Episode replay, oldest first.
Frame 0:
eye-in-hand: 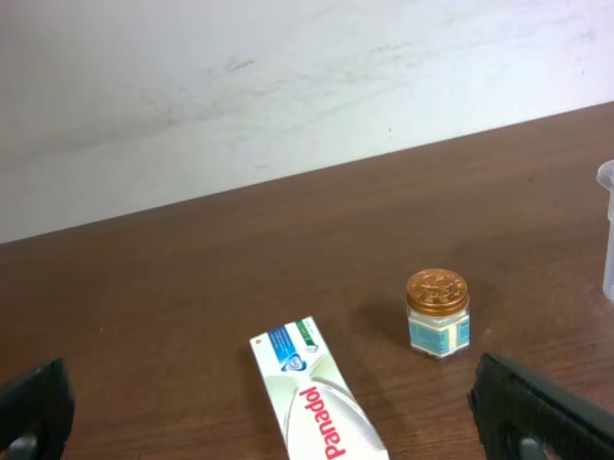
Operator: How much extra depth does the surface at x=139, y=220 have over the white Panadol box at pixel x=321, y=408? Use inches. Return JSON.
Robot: {"answer_in": 14.4}
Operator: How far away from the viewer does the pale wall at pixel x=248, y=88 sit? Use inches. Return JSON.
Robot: {"answer_in": 22.5}
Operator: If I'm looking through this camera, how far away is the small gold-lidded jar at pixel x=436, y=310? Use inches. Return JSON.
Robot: {"answer_in": 10.9}
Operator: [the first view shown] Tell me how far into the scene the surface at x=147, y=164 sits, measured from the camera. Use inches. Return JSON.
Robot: {"answer_in": 24.0}
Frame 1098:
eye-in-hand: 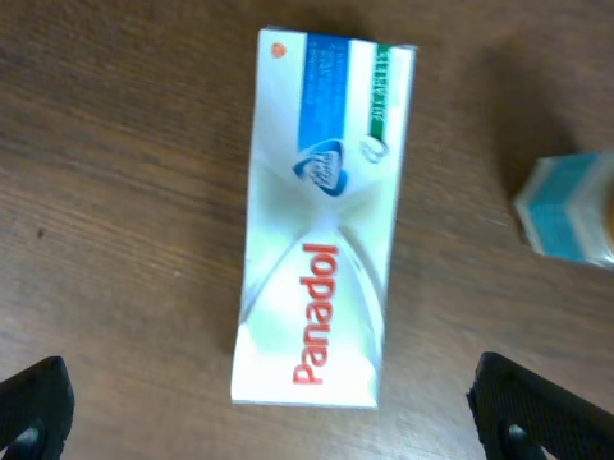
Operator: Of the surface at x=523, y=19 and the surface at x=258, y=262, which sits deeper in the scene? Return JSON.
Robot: {"answer": "surface at x=523, y=19"}
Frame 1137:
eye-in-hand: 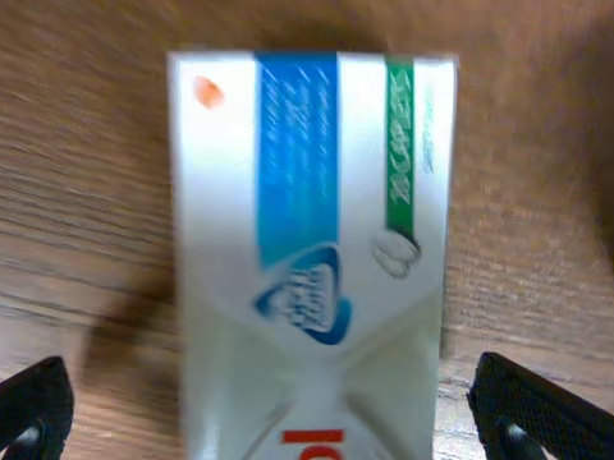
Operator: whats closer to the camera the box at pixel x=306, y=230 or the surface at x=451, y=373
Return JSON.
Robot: {"answer": "box at pixel x=306, y=230"}
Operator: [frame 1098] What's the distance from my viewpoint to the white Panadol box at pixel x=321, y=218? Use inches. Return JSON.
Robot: {"answer_in": 5.3}
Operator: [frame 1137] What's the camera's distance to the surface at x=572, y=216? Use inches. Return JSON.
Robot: {"answer_in": 4.4}
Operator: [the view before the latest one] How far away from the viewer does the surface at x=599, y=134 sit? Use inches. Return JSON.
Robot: {"answer_in": 7.2}
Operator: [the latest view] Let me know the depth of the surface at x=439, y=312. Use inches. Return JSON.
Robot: {"answer_in": 3.1}
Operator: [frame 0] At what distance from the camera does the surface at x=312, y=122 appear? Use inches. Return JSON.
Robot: {"answer_in": 23.6}
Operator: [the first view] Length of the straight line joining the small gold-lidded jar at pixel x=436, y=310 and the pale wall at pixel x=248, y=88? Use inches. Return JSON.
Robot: {"answer_in": 16.5}
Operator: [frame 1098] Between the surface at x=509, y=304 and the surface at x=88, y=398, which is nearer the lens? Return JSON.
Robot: {"answer": "surface at x=88, y=398"}
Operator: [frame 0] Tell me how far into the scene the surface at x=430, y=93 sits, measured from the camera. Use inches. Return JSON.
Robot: {"answer_in": 23.3}
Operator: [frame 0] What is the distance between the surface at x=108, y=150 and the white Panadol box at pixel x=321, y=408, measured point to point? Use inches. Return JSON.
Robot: {"answer_in": 20.2}
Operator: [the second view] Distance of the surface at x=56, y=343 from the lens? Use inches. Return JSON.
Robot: {"answer_in": 5.9}
